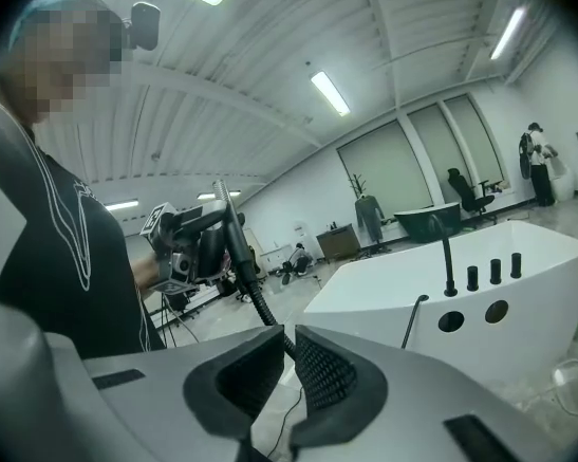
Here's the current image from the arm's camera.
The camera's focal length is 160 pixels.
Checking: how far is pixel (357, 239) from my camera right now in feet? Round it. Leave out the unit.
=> 12
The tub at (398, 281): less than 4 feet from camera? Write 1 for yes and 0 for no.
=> 1
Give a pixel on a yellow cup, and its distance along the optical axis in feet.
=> Not in frame.
